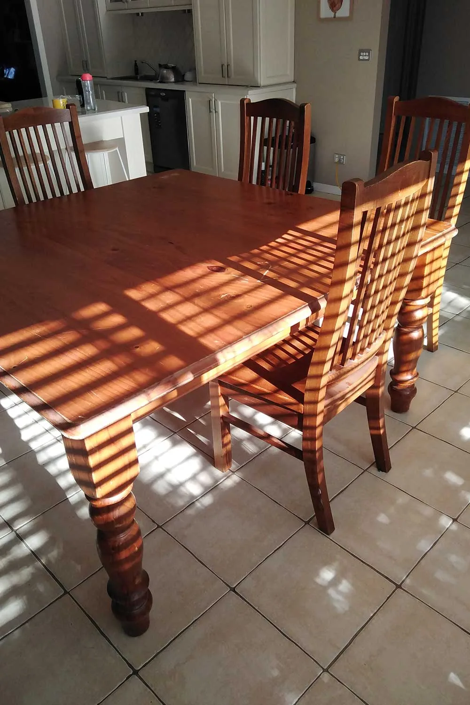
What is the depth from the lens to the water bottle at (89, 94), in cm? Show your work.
Opposite edges: (86, 73), (91, 111)
Real size across the line of sight ≈ 25.1 cm
Size in pixels = sqrt((91 - 86)^2 + (111 - 73)^2) = 38 px
Focal length ≈ 540 px
Depth = focal length * real size / size in pixels = 540 * 25.1 / 38 = 356.7 cm
